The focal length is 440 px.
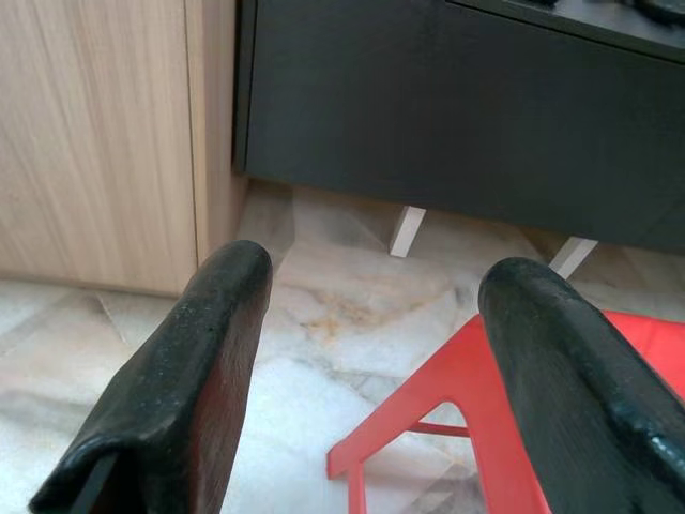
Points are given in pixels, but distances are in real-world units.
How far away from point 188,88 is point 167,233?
8.75 inches

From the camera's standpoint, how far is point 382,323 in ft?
2.794

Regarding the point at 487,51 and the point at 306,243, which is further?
the point at 306,243

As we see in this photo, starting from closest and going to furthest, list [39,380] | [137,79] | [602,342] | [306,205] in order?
[602,342] → [137,79] → [39,380] → [306,205]

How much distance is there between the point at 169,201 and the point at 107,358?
306 millimetres

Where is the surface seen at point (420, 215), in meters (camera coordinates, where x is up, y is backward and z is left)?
(0.078, -0.897, -0.153)

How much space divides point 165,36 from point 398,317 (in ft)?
2.083

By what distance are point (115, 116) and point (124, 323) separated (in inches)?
15.47

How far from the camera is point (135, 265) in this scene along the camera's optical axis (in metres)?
0.639

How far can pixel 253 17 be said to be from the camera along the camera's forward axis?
21.63 inches

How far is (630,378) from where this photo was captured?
61 millimetres

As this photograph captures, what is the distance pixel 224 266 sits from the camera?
89 mm

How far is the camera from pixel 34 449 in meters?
0.578

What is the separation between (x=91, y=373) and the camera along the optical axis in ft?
2.170

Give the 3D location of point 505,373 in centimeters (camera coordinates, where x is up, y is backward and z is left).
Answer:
(-2.6, -9.3, -3.5)

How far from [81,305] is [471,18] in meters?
0.750

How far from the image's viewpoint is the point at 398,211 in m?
1.112

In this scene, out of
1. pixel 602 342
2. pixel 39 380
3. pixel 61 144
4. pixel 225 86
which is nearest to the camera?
pixel 602 342

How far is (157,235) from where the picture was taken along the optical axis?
596 mm

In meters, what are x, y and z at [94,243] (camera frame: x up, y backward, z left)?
(0.013, -0.609, 0.357)

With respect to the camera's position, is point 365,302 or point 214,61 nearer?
point 214,61

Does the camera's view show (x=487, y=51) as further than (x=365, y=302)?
No
